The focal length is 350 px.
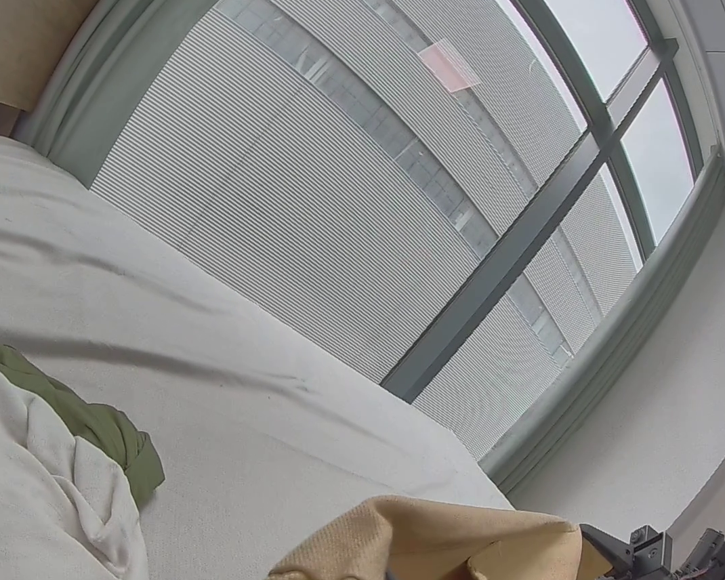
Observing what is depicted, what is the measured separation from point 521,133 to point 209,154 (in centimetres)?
123.1

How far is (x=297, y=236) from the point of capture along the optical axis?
117.9cm

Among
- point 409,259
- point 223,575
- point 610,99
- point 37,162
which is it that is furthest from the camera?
point 610,99

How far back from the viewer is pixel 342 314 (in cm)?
132.0

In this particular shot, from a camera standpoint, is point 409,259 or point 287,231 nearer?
point 287,231

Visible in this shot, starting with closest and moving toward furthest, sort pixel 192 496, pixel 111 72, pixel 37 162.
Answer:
pixel 192 496 < pixel 37 162 < pixel 111 72

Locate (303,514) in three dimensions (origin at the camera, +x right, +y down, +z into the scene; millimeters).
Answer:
(-60, 232, 314)

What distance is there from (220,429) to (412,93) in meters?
1.26

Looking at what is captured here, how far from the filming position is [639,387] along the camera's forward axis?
168.3cm

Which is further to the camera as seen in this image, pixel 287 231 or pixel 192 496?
pixel 287 231

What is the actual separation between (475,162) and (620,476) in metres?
1.73

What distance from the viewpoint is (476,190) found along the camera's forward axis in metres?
1.42

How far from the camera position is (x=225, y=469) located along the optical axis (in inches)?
11.62

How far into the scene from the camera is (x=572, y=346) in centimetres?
174.1

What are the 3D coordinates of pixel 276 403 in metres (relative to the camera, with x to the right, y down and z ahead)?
(-0.132, 0.172, 0.511)

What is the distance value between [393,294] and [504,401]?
834mm

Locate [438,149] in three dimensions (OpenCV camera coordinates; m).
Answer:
(0.285, -0.531, 1.307)

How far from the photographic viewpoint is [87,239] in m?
0.51

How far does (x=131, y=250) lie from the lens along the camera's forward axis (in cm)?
63.5

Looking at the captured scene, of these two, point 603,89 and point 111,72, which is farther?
point 603,89

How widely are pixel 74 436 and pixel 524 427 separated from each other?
6.163ft

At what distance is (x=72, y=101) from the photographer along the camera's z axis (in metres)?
0.71

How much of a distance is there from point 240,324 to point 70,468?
2.028 feet
